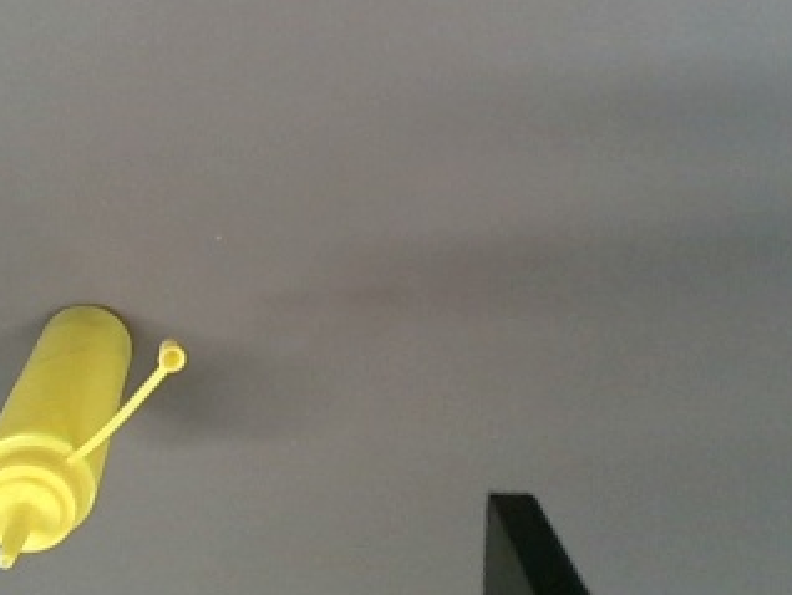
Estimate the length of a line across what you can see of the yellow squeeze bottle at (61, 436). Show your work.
Real size ≈ 4.8 cm
Opposite edges: (6, 401), (102, 463)
Apparent size = √((102 − 6)² + (463 − 401)²) = 114 px
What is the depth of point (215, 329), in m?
0.50
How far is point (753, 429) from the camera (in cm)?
51.9
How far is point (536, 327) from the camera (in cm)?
50.2
